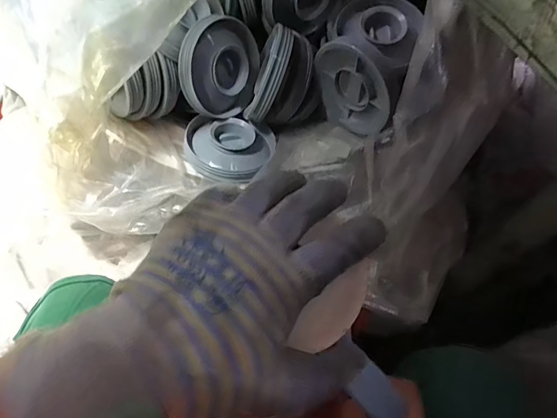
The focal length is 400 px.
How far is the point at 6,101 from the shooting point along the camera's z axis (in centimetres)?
57.8

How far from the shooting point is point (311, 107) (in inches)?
24.48

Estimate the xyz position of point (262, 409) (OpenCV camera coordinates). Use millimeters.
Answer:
(-7, 87, 173)

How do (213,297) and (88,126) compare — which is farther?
(88,126)

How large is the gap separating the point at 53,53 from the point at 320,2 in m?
0.385

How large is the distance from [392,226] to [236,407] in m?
0.335

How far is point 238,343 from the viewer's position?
0.569ft

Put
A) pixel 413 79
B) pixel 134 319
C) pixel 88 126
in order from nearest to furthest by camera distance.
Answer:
1. pixel 134 319
2. pixel 88 126
3. pixel 413 79

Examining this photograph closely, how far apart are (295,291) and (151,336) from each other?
6.7cm

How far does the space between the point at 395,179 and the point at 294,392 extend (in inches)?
13.99

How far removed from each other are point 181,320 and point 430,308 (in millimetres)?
385

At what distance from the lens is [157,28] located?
462 mm

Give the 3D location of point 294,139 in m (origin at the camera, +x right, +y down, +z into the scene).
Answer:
(0.026, -0.111, 0.631)

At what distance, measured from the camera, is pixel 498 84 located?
0.473m

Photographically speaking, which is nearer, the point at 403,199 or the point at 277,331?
the point at 277,331

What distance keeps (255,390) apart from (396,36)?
552mm

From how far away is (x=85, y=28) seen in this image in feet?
1.342

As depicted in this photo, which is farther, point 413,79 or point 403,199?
point 413,79

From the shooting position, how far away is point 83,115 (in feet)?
1.491

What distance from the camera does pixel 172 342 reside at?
0.170 m

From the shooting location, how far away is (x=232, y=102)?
61.2 centimetres

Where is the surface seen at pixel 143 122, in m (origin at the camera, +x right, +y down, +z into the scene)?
(-0.202, -0.130, 0.597)

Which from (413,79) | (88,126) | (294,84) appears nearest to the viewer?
(88,126)
